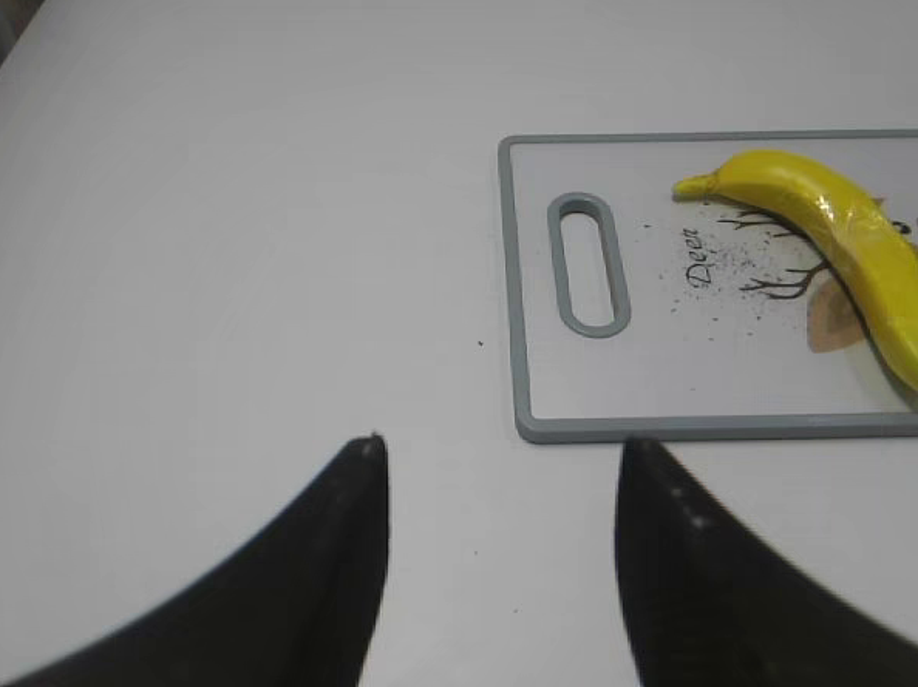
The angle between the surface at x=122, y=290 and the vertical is 90 degrees.
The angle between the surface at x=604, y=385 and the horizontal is 0 degrees.
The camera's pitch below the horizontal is 55 degrees.
